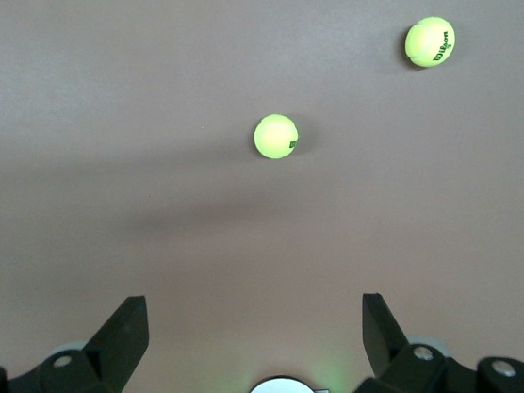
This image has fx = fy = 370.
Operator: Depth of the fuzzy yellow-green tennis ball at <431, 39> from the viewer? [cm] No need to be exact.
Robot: About 51 centimeters from the camera.
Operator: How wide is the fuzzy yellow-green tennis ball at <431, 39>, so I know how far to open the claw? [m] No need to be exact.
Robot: 0.07 meters
